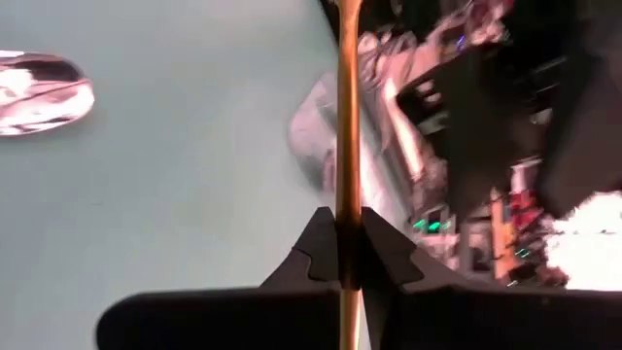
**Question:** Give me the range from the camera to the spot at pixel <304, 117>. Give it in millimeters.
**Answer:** 348 mm.

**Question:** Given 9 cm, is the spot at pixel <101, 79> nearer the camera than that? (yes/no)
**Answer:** No.

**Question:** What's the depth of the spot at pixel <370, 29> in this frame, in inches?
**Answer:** 16.5 in.

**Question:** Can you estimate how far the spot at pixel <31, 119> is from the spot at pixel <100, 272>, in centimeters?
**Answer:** 8.4 cm.

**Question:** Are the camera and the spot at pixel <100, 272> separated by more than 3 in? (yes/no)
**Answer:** Yes.

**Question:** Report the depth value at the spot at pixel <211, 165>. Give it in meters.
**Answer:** 0.239 m.

